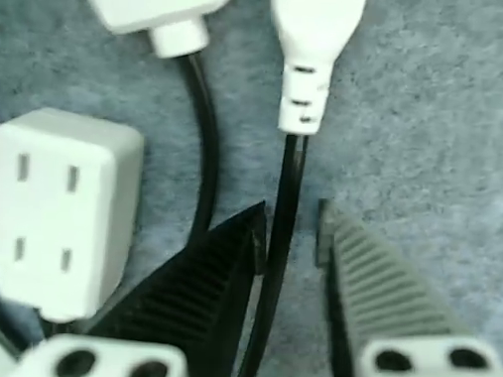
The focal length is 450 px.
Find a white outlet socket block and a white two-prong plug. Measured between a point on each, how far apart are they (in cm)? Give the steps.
White outlet socket block: at (60, 205), depth ≈ 10.4 cm
White two-prong plug: at (318, 7), depth ≈ 9.1 cm
Difference in the image plane ≈ 7.1 cm
Depth difference = 10.4 - 9.1 = 1.3 cm
Straight-line distance = √(difference in the image plane² + depth difference²) = √(7.1² + 1.3²) = 7.2 cm
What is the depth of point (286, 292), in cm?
12.4
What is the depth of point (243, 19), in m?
0.10
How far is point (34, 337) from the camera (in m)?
0.14
